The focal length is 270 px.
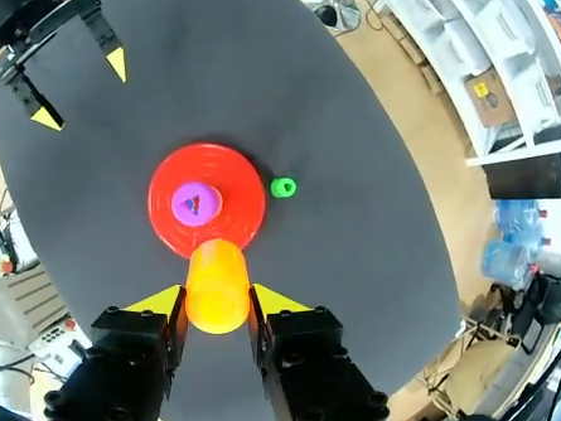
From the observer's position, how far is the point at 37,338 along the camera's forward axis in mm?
350

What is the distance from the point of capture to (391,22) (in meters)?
1.232

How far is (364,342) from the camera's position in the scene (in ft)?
1.477

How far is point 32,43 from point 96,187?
0.837ft

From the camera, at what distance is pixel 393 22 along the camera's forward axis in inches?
48.17

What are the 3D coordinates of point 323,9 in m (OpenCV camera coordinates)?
(0.304, -1.101, 1.172)

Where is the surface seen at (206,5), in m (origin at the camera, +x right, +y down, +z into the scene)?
(-0.115, -0.369, 0.362)

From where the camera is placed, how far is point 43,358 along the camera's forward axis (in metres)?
0.330

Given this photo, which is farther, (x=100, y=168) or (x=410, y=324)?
(x=410, y=324)

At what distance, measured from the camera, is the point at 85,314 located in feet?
1.128

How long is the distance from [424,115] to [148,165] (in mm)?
1482

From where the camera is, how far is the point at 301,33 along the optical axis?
400 mm

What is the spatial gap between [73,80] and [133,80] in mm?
123

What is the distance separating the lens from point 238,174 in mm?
367

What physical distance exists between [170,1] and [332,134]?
1.253 feet

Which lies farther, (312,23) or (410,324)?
(410,324)

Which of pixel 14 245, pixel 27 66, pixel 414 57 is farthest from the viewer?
pixel 414 57

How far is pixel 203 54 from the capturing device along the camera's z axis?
0.368 meters

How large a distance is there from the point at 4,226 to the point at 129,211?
0.851 metres

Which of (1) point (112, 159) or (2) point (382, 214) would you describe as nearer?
(1) point (112, 159)

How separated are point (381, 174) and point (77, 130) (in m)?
0.521

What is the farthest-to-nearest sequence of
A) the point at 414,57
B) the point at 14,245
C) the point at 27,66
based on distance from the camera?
the point at 414,57, the point at 14,245, the point at 27,66

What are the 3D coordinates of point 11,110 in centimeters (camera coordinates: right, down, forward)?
(-50.6, -19.1, 28.6)
